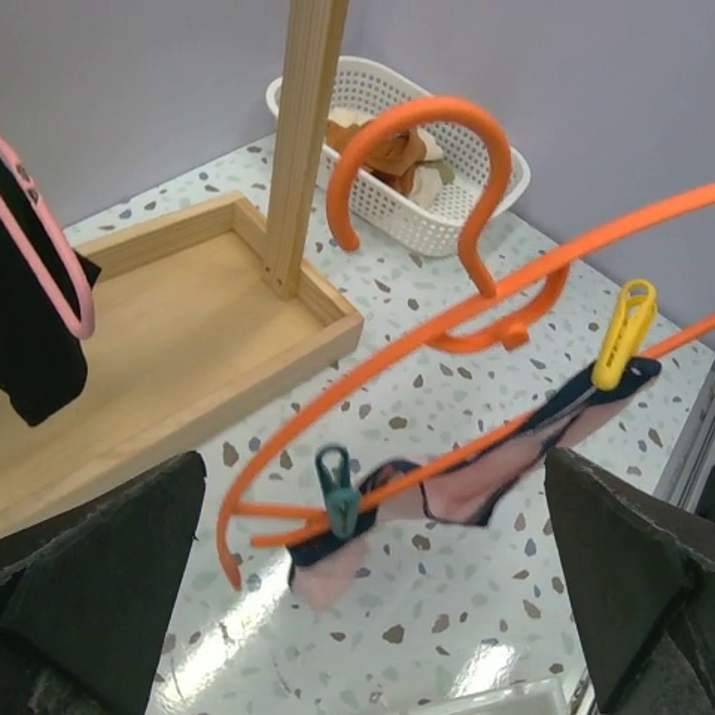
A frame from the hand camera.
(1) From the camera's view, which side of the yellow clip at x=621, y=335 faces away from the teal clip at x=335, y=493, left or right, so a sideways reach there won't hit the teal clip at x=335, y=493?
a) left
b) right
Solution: b) right
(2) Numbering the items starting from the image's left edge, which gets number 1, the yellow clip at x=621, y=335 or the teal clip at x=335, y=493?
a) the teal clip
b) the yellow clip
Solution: a) the teal clip
